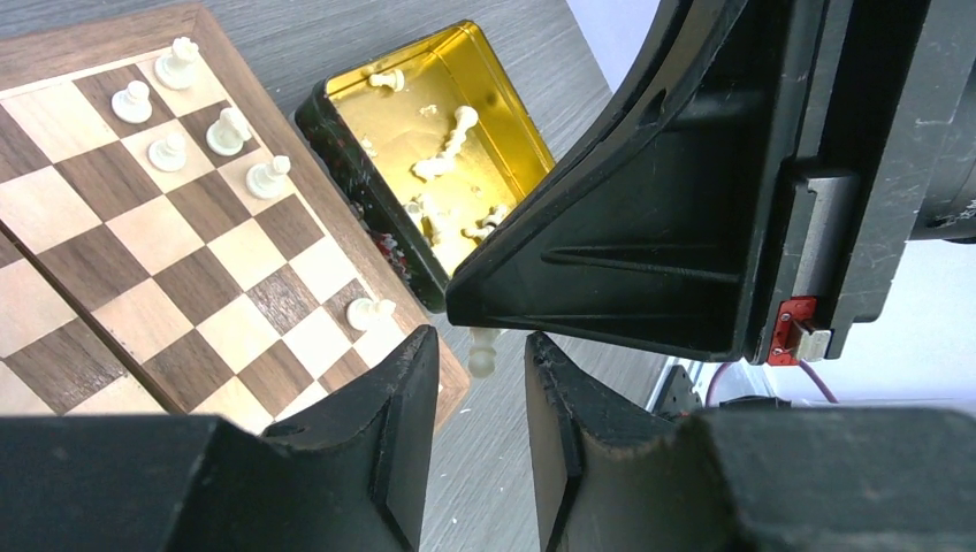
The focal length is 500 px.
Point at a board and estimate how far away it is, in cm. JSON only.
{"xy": [212, 276], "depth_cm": 25.2}
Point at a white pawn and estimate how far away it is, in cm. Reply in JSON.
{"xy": [130, 100], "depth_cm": 23.7}
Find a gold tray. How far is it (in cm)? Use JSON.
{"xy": [449, 63], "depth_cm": 42.6}
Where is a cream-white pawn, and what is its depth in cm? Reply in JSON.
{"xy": [266, 175], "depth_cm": 27.1}
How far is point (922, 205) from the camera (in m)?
0.105
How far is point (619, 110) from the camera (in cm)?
12.7
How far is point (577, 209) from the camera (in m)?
0.126
